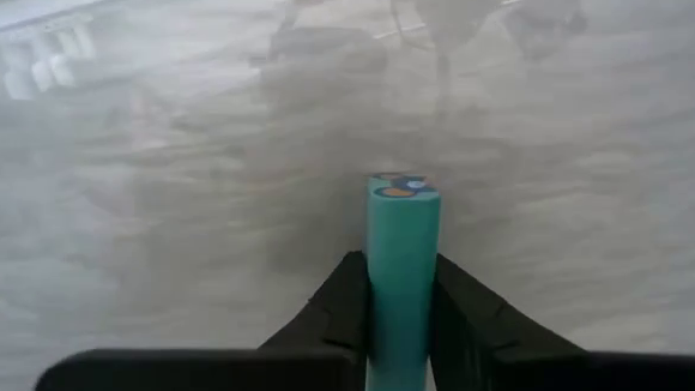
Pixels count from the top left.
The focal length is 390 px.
pixel (333,299) camera depth = 7.5cm
the teal bar block near (402,272) distance from lens = 8.3cm
pixel (237,127) camera distance = 9.6cm
pixel (356,36) depth estimate = 9.2cm
farther of pixel (138,284) and pixel (332,292) = Pixel (138,284)
